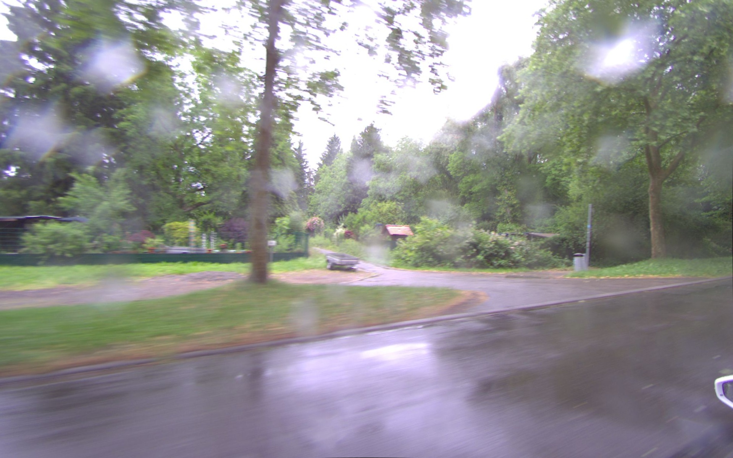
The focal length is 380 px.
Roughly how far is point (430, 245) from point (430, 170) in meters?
43.0

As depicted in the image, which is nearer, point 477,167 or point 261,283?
point 261,283

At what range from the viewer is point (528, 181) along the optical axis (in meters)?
51.8

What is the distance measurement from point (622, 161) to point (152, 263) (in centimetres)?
2853

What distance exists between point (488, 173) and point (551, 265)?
27054mm

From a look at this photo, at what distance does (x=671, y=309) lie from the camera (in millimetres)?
7063

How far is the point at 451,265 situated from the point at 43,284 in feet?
59.3

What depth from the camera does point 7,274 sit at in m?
14.8

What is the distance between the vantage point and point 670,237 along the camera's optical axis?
33860 millimetres

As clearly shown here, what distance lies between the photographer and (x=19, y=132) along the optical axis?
25.2m

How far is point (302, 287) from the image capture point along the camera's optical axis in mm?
7776

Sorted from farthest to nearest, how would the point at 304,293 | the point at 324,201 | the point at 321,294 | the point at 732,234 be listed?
1. the point at 324,201
2. the point at 732,234
3. the point at 321,294
4. the point at 304,293

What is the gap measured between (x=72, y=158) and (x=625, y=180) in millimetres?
39451

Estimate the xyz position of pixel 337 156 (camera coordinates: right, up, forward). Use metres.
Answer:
(-6.29, 14.23, 74.07)

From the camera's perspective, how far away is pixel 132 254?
20.7 metres

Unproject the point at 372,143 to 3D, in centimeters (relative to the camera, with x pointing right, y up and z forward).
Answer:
(8, 247, 1094)

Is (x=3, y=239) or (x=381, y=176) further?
(x=381, y=176)

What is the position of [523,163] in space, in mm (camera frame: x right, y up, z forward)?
(21900, 9376, 53320)

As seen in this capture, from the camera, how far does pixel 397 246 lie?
2589cm

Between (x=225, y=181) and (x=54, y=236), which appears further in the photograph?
(x=225, y=181)

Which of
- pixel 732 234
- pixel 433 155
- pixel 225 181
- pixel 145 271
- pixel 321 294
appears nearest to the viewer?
pixel 321 294

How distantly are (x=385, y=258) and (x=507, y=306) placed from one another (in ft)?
60.8

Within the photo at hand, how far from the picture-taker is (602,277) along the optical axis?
38.2ft
